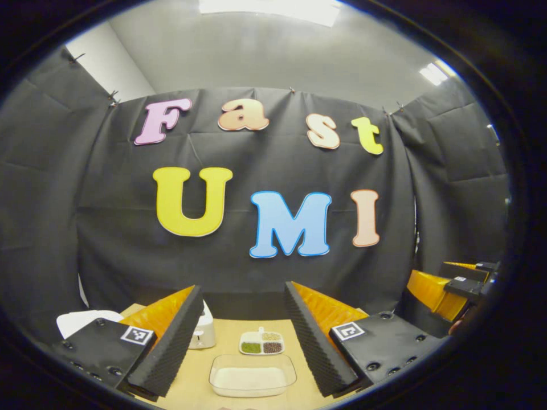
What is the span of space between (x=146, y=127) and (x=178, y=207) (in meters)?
0.322

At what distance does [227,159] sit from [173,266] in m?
0.390

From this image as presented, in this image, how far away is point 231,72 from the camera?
604 mm

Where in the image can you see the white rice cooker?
(76, 322)

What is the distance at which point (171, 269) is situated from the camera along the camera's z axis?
444 millimetres

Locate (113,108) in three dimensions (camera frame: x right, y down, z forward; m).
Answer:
(-0.572, -0.433, 0.382)

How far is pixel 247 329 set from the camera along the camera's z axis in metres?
0.437

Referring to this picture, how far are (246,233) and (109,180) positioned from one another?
0.478m

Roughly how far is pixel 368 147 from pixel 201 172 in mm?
575

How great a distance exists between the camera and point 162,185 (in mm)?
431

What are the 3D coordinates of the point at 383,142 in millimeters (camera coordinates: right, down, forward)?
(456, -279, 591)

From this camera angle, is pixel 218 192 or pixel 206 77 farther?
pixel 206 77

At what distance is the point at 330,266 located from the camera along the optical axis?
21.53 inches

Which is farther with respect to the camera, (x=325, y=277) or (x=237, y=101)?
(x=325, y=277)

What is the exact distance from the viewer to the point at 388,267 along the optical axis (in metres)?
0.605

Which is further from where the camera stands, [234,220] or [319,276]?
[319,276]

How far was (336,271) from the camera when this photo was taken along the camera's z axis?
1.808 ft

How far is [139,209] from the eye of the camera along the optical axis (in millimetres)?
422
